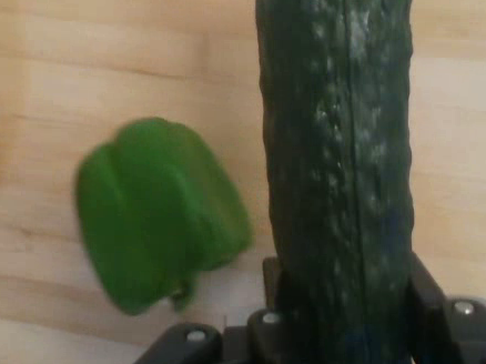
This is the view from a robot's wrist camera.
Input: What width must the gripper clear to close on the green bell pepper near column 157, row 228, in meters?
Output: roughly 0.076m
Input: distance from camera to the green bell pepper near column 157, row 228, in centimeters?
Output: 28.8cm or so.
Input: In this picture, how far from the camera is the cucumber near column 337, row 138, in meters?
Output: 0.145m or so.
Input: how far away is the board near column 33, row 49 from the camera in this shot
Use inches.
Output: 14.2in.
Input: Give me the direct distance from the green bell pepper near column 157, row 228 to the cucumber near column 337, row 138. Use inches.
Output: approx 6.1in
